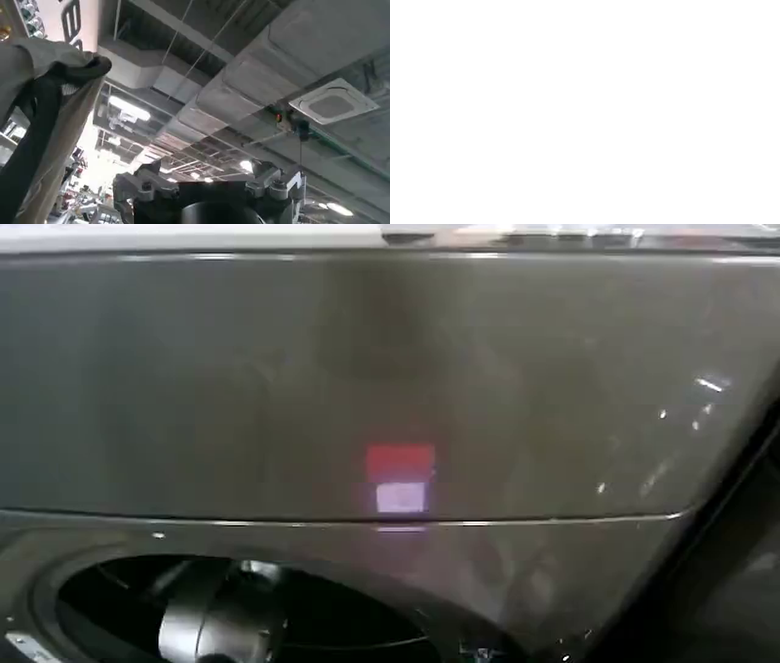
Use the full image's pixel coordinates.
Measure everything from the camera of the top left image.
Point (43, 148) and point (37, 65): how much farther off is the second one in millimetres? 53 mm
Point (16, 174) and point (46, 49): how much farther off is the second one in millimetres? 92 mm
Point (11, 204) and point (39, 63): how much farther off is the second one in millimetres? 83 mm
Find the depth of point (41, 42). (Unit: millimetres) 408 mm
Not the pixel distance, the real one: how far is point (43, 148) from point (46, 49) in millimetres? 210 mm
